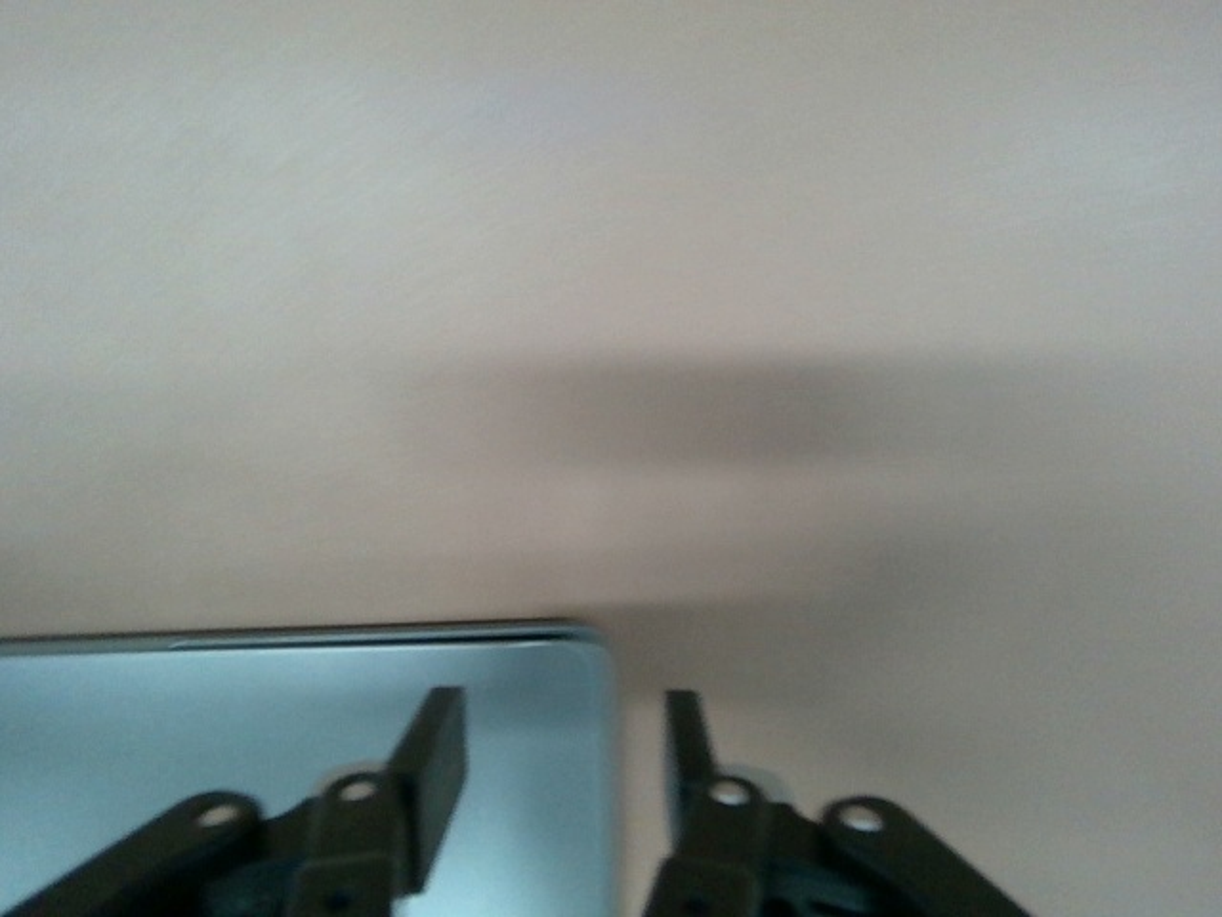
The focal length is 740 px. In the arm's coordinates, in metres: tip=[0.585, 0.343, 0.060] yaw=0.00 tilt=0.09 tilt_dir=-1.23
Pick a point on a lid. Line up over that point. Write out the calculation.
Lid: at (251, 734)
Spot straight below the gripper: (571, 620)
Offset right in the image ~ -0.097 m
Offset up in the image ~ -0.032 m
Image right, in the arm's axes = (cos(yaw), sin(yaw)) = (cos(0.00), sin(0.00)) = (1.000, 0.000)
Image up, in the arm's axes = (-sin(yaw), cos(yaw)) = (0.000, 1.000)
Move = offset right * image right + offset up * image up = -0.097 * (1.000, 0.000) + (-0.032) * (0.000, 1.000) = (-0.097, -0.032) m
Target = tip + move = (0.585, 0.343) + (-0.097, -0.032) = (0.488, 0.311) m
Length of the move = sqrt((-0.097)**2 + (-0.032)**2) = 0.102 m
Lined up to begin with (within 0.02 m)? 0.102 >= 0.02, so no
